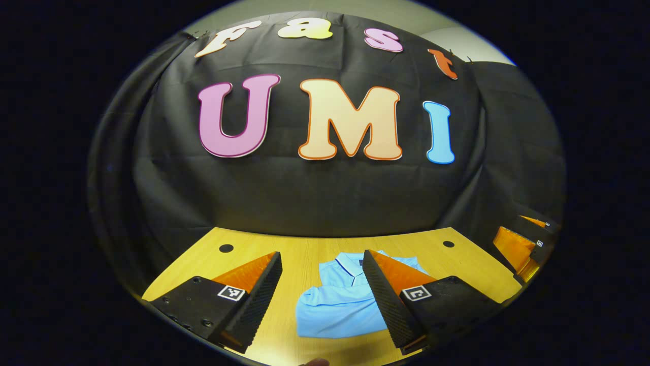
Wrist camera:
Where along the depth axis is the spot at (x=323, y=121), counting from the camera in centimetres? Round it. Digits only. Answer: 46
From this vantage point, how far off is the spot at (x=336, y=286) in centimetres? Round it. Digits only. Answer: 32
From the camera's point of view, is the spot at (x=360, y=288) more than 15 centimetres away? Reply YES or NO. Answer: YES
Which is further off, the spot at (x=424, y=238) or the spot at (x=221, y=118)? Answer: spot at (x=424, y=238)
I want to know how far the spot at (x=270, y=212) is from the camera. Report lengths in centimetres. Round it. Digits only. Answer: 53
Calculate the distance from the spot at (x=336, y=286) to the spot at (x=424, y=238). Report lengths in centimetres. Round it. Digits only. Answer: 42
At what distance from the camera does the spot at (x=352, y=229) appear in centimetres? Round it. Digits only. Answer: 57
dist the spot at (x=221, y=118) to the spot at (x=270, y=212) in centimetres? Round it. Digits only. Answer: 41
